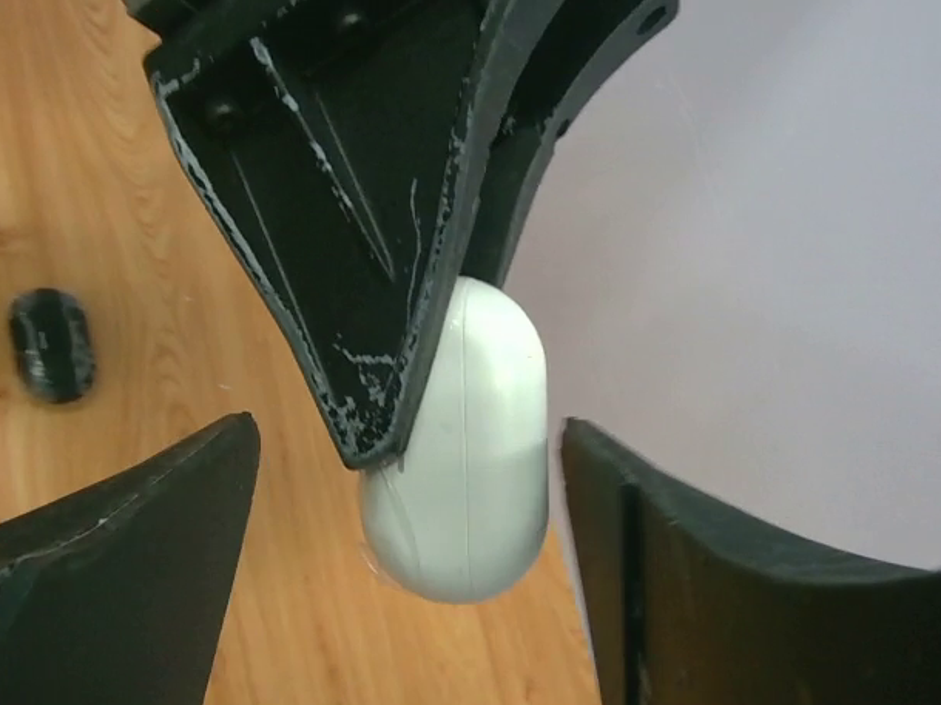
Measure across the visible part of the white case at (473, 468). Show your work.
Physical span: about 5.6 cm
Endpoints: (415, 591), (537, 333)
Span in the image = sqrt((537 - 415)^2 + (591 - 333)^2) = 285 px
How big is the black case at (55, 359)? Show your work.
Physical span: about 6.5 cm
Endpoints: (41, 289), (64, 403)
Span in the image = sqrt((64 - 41)^2 + (403 - 289)^2) = 116 px
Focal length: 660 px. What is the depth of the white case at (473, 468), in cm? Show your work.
Depth = focal length * physical span / span in the image = 660 * 5.6 / 285 = 13.0 cm
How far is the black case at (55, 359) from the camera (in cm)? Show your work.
Depth = focal length * physical span / span in the image = 660 * 6.5 / 116 = 37.0 cm
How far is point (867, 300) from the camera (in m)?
0.43
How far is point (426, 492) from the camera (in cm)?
12.6
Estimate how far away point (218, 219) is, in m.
0.12
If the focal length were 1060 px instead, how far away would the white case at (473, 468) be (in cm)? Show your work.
Depth = focal length * physical span / span in the image = 1060 * 5.6 / 285 = 20.8 cm
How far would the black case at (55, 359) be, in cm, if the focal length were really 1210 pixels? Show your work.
Depth = focal length * physical span / span in the image = 1210 * 6.5 / 116 = 67.8 cm
